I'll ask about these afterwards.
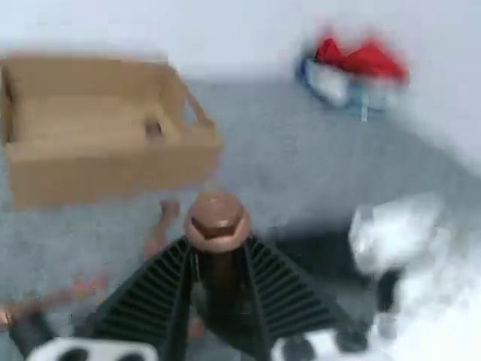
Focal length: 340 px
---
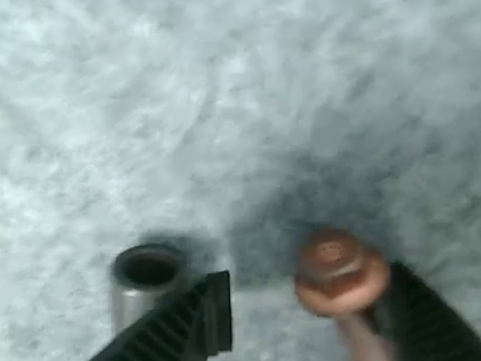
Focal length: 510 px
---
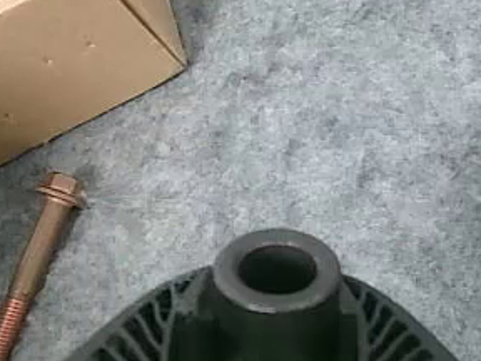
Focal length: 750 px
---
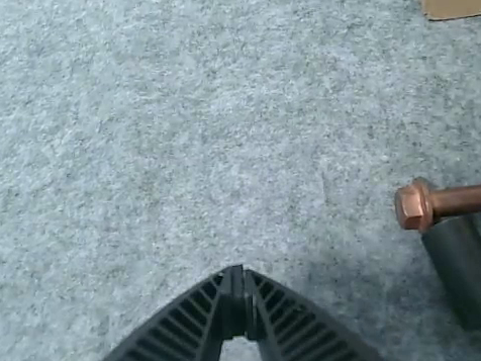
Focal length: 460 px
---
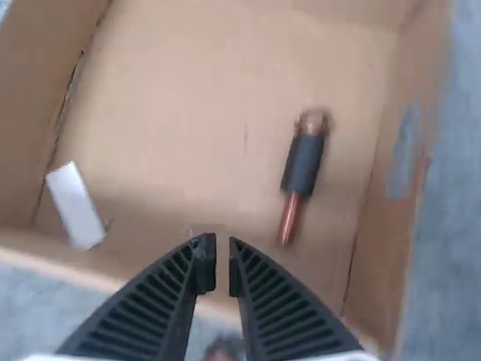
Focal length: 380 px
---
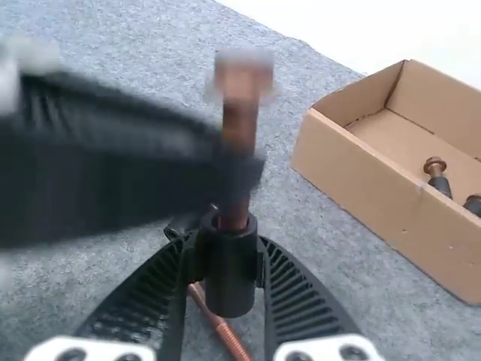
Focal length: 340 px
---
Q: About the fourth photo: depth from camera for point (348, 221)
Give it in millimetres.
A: 175 millimeters
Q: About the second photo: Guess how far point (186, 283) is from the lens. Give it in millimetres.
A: 126 millimeters
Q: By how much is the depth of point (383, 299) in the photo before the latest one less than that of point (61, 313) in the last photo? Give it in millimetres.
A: 59 millimeters
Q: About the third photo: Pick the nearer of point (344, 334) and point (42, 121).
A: point (344, 334)
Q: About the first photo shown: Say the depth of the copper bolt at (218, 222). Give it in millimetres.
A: 101 millimeters
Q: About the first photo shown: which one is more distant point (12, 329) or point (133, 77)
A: point (133, 77)
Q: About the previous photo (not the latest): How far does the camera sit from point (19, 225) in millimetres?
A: 208 millimeters
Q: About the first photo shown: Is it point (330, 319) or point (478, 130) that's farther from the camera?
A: point (478, 130)
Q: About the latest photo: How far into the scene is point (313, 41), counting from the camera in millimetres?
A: 517 millimeters
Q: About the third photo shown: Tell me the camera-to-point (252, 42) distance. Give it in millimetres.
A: 297 millimeters
